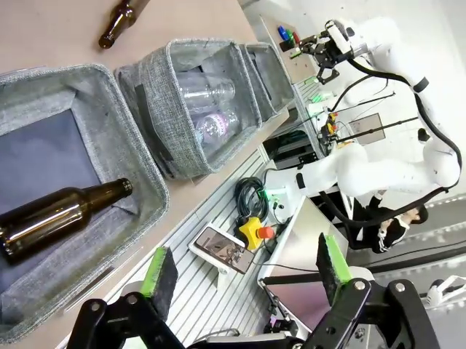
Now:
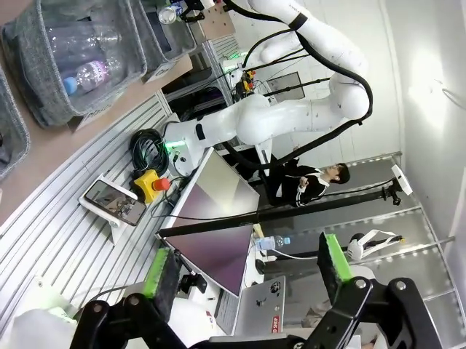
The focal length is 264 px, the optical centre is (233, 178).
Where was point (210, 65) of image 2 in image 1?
[297, 108]
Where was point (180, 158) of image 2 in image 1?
[278, 206]
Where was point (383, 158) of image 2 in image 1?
[459, 199]
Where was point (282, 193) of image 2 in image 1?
[363, 236]
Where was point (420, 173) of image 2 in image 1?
out of view
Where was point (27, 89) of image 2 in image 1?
[155, 141]
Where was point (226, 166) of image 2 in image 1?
[317, 212]
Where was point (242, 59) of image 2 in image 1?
[329, 103]
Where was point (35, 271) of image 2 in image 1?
hidden
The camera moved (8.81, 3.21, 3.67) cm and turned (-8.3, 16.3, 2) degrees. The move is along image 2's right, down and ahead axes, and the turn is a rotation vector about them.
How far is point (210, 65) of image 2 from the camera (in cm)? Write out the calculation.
Same point in image 1: (297, 108)
Lens distortion: too large to triangulate
Depth by eye ~ 183.9 cm
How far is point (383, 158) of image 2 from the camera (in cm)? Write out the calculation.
Same point in image 1: (459, 199)
Lens distortion: too large to triangulate
Depth by eye ~ 357.7 cm
